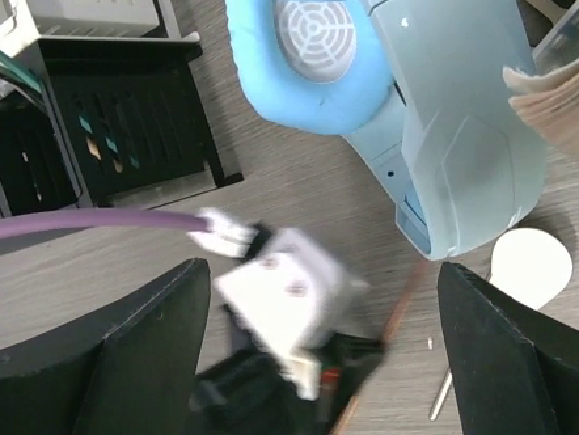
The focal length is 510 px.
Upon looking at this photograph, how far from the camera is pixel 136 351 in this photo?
3.78 inches

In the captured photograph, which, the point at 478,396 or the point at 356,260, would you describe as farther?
the point at 356,260

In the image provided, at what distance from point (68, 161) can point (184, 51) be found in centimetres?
13.9

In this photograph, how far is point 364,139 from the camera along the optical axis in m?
0.310

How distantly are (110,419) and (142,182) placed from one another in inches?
10.49

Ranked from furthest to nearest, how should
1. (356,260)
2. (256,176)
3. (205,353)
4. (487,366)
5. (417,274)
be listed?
(205,353) → (256,176) → (356,260) → (417,274) → (487,366)

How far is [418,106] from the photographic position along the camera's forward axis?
0.473ft

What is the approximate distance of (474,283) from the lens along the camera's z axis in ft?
0.378

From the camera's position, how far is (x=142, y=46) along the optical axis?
351 mm

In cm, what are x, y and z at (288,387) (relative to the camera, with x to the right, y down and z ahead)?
(0.0, 8.5, 26.1)

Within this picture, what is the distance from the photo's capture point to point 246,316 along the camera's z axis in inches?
9.17

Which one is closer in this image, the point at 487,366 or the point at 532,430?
the point at 532,430

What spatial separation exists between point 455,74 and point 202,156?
27.5 cm

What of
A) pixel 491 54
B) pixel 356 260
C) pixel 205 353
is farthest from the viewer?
pixel 205 353

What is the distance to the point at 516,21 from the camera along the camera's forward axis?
140 mm

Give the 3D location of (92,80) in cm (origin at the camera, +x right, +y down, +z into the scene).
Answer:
(-11.9, -8.3, 31.9)

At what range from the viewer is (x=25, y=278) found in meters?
0.622

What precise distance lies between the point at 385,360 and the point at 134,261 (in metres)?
0.261

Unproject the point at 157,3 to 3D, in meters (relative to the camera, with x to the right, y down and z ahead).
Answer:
(-0.098, -0.160, 0.385)

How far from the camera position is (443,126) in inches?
5.77

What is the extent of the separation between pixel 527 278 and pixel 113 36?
0.308 meters

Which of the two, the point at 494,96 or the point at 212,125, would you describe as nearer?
the point at 494,96

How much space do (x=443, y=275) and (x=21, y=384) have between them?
0.107m
